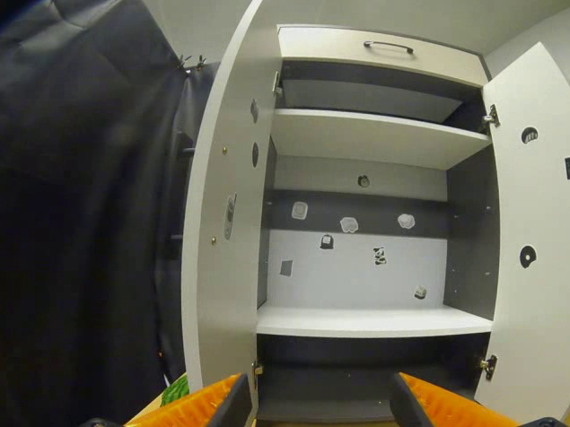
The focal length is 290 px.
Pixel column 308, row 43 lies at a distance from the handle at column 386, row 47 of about 16.6cm.
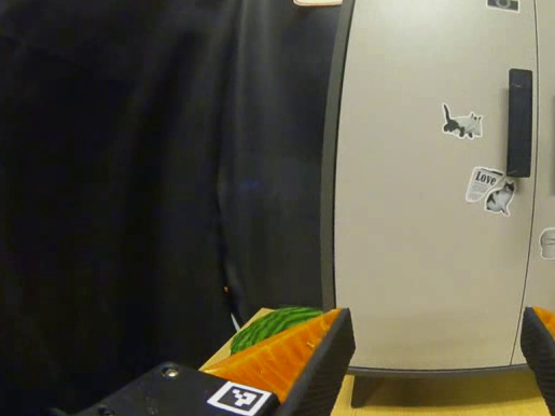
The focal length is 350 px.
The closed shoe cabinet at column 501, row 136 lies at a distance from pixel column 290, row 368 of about 37.8cm.
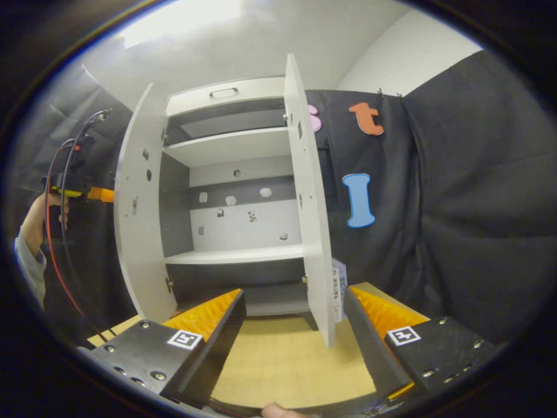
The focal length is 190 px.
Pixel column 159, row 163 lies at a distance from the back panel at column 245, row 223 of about 48.8cm.
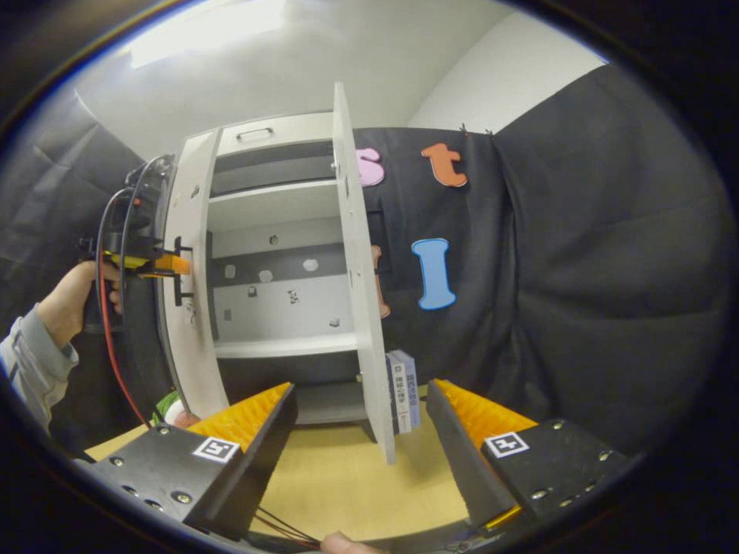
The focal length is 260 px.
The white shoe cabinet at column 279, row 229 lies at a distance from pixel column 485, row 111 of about 145.7cm.
